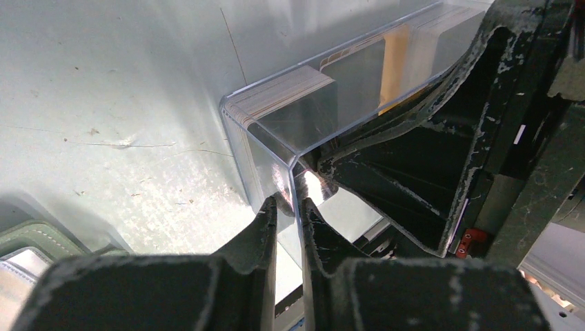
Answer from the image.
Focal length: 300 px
**Question:** Find the real distance, not the image one, between the surface at 365,162 and the surface at 54,235. [meters] Roughly is fine. Leave out the unit.
**Answer:** 0.14

**Question:** Which object lies further away from the lens, the surface at 136,232 or the surface at 25,133?
**Answer:** surface at 136,232

**Question:** Need depth of the surface at 490,147 from the camera. [meters] Roughly is fine. Leave out the unit.
**Answer:** 0.09

**Question:** If I'm looking through this camera, how far away is the surface at 150,21? [meters] Roughly is fine. Leave out the unit.
**Answer:** 0.11

**Question:** Work out how far the surface at 54,235 is from the camera's viewpoint. [meters] Roughly is fine. Leave out the unit.
**Answer:** 0.12

**Question:** Find which of the surface at 425,36 and the surface at 365,162 lies farther from the camera.
**Answer:** surface at 425,36

**Question:** I'm wondering how far the surface at 425,36 is from the surface at 490,147. [meters] Roughly is fine. Leave out the unit.
**Answer:** 0.12

